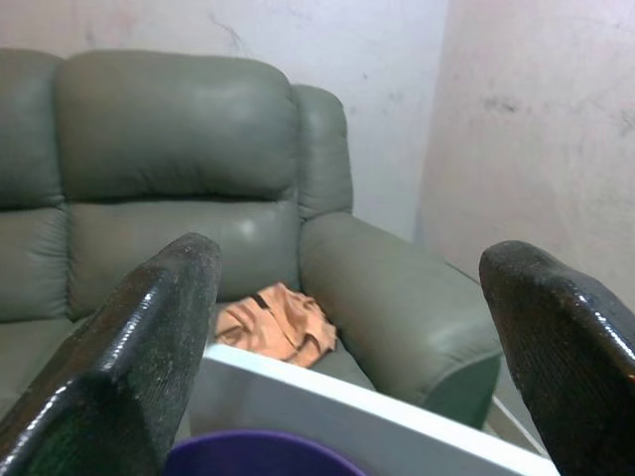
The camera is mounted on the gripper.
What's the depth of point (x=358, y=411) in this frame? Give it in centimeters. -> 34.1 centimeters
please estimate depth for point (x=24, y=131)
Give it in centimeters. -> 84.9 centimeters
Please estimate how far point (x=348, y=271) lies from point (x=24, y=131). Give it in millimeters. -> 748 millimeters
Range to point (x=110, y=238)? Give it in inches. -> 34.6 inches
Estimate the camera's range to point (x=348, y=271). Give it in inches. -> 33.0 inches
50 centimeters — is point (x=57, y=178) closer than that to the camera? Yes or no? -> no
